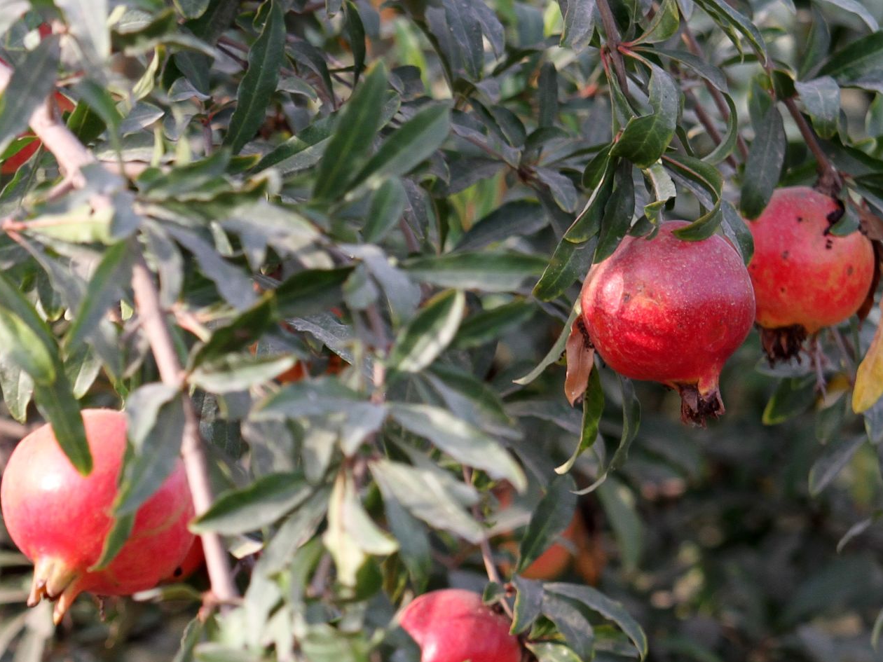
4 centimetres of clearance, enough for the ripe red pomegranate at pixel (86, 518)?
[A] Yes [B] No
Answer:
B
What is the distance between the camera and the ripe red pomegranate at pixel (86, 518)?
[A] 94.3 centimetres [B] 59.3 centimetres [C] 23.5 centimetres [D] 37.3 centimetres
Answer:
A
